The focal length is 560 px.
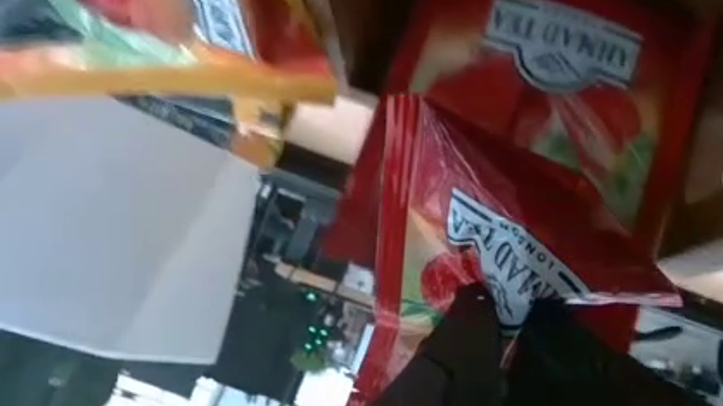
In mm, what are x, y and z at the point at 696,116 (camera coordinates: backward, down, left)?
(-109, -18, -70)

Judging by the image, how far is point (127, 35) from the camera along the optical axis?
0.343ft

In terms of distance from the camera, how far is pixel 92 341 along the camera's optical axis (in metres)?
0.239

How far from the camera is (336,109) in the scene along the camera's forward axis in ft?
0.946

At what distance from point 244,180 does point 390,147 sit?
0.713 ft

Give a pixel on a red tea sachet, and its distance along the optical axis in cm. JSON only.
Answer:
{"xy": [478, 258], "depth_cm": 10.0}

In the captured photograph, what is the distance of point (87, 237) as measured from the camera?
0.801 ft

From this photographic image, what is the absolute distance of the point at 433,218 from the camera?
10.4 centimetres

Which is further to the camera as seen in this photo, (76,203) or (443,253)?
(76,203)

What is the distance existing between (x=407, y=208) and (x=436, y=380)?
4.6cm

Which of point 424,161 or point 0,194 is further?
point 0,194

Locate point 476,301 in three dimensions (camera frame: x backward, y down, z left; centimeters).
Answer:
(-9.3, 1.7, -2.0)

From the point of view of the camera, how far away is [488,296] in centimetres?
9.5

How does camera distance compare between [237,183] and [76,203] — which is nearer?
[76,203]

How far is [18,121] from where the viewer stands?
0.260 meters

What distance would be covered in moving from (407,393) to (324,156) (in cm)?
33.7

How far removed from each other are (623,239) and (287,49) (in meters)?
0.071

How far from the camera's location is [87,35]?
0.341 feet
